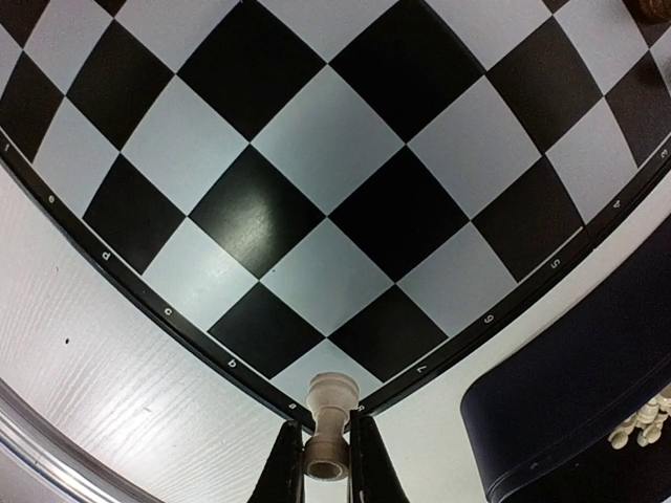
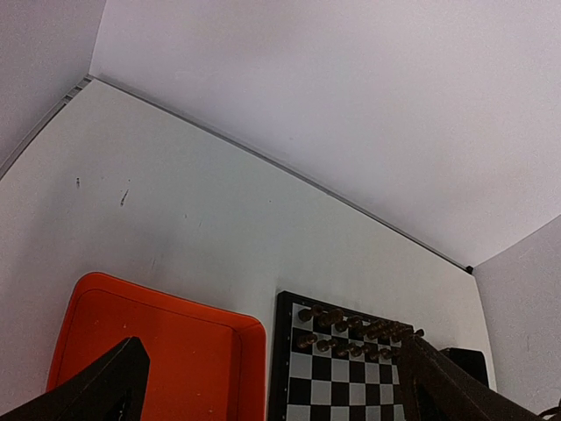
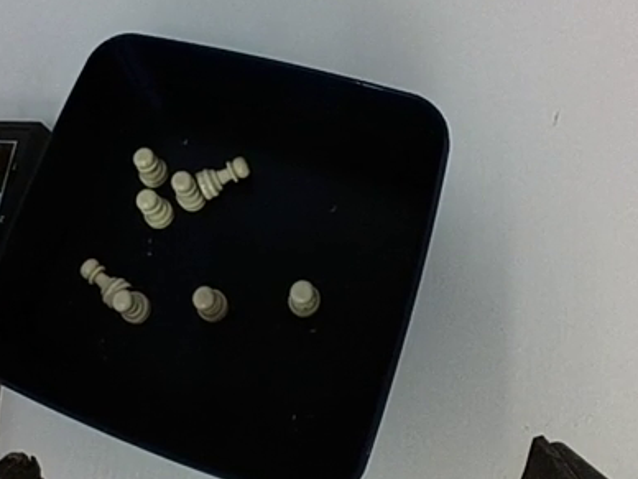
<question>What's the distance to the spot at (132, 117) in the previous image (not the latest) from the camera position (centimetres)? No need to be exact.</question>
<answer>41</answer>
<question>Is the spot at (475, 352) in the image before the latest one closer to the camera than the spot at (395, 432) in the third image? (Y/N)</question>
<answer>N</answer>
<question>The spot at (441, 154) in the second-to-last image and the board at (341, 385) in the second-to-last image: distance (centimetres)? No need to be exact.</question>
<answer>44</answer>
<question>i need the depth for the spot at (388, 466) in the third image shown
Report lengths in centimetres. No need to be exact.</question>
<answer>26</answer>
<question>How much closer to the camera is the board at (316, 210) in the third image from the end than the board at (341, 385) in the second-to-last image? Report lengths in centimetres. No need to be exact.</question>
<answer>22</answer>
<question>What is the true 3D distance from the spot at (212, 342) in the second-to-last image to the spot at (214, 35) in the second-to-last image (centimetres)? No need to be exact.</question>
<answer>40</answer>
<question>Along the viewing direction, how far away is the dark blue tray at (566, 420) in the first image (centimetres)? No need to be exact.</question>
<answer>10</answer>
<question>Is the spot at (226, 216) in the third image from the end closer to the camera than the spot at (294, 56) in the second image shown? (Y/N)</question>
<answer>Y</answer>
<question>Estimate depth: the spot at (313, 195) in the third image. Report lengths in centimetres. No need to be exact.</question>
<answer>30</answer>
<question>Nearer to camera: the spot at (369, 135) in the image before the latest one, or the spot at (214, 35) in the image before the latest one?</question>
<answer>spot at (214, 35) in the image before the latest one</answer>
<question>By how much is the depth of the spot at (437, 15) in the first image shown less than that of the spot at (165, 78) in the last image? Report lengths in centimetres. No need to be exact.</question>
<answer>20</answer>
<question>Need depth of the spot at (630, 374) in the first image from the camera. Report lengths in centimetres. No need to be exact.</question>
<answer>9</answer>
